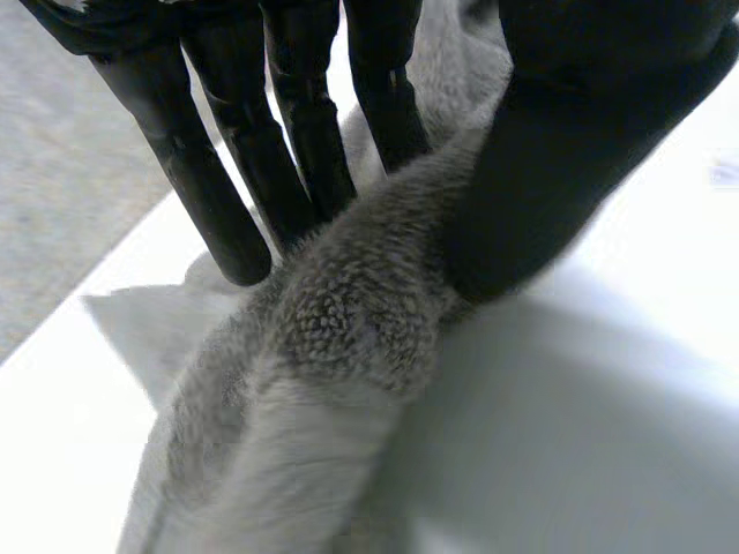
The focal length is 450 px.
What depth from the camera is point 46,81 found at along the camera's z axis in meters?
0.554

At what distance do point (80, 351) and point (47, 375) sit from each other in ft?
0.160

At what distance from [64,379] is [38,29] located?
17.56 inches

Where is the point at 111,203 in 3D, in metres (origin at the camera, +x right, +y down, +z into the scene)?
(-0.356, -0.106, 0.619)

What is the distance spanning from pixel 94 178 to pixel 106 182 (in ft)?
0.051

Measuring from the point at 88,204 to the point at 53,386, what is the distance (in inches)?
12.49

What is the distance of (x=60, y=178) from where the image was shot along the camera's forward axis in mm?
581

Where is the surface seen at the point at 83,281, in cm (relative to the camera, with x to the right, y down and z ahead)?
(-38.8, 0.0, 60.8)

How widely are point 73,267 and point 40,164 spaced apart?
0.445ft

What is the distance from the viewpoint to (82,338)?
418mm

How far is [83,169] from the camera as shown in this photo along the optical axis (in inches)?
23.37

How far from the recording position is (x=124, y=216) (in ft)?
2.070

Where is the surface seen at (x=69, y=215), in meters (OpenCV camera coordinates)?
(-0.397, -0.087, 0.594)

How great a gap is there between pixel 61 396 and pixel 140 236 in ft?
0.900

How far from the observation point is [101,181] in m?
0.607

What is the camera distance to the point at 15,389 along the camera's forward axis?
44.4 centimetres

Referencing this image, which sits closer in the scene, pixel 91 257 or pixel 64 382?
pixel 64 382

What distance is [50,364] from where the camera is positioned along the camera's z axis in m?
0.428

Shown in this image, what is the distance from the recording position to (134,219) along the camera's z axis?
2.092 ft
